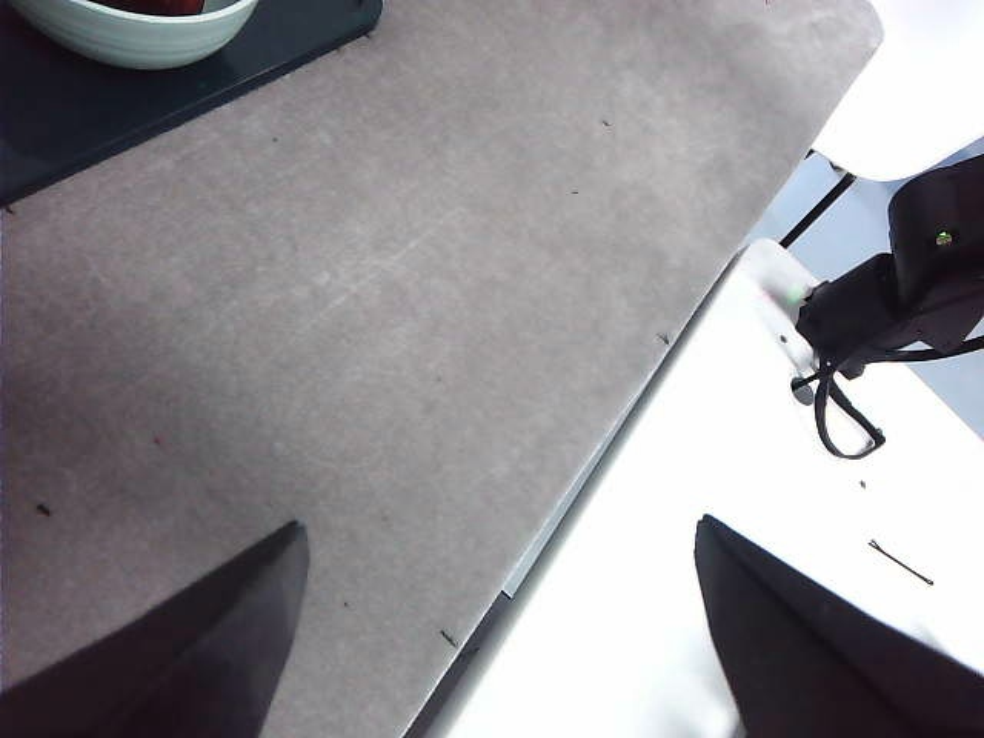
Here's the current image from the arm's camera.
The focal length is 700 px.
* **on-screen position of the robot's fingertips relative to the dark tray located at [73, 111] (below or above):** below
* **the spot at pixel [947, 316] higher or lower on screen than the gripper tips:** higher
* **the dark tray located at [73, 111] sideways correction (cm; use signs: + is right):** -18.6
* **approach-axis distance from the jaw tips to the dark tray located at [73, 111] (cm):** 21.5
